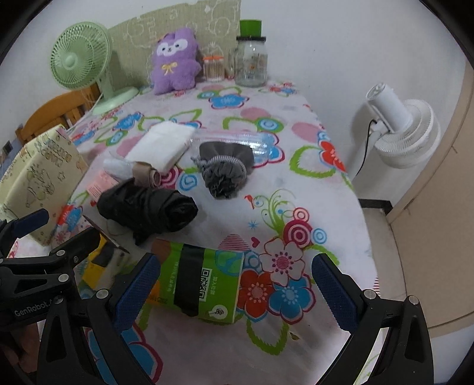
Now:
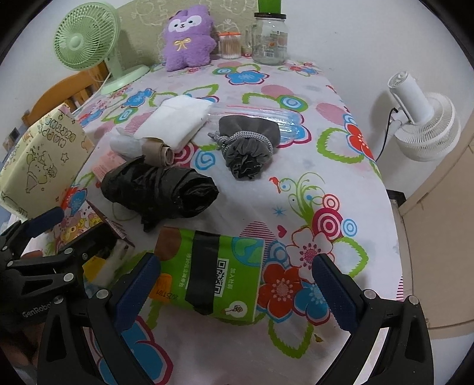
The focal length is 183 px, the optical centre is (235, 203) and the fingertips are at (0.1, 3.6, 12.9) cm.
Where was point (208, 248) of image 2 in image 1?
[194, 258]
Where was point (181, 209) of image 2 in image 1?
[167, 225]
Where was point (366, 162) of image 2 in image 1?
[338, 175]
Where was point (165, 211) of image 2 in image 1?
[153, 227]
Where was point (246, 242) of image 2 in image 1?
[228, 255]
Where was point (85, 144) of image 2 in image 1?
[79, 165]
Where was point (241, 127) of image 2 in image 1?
[218, 152]
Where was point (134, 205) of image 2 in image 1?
[126, 222]
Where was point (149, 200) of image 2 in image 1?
[139, 217]
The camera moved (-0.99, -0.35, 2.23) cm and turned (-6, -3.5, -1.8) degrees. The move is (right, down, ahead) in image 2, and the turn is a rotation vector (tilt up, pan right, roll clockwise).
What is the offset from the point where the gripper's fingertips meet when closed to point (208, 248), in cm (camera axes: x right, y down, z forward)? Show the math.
Match in image 1: (194, 258)
Lens distortion: too large to triangulate
Depth by eye ≈ 11.0 cm
Right of the camera = (x - centre x) * depth / focal length = (208 - 235) * 11.0 / 183 = -1.6 cm
Down from the camera = (y - centre y) * depth / focal length = (248 - 203) * 11.0 / 183 = 2.7 cm
Offset = (right, down, depth) - fingertips = (-1.6, 2.7, 11.0) - (0.1, 3.6, 12.9) = (-1.7, -0.9, -1.9) cm
Is that point where the fingertips would close? maybe
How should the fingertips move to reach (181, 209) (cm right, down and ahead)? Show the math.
Match in image 1: (167, 225)
Lens distortion: small
Corrected for the turn = (167, 225) rotated by (6, 3.5, 1.8) degrees = (180, 204)
Shift in y = 204 - 209 = -5 px, too small to triangulate
Depth by eye ≈ 11.8 cm
Right of the camera ≈ -3.6 cm
Down from the camera ≈ 0.5 cm
Offset = (right, down, depth) - fingertips = (-3.6, 0.5, 11.8) - (0.1, 3.6, 12.9) = (-3.7, -3.1, -1.1) cm
Is that point where the fingertips would close? no
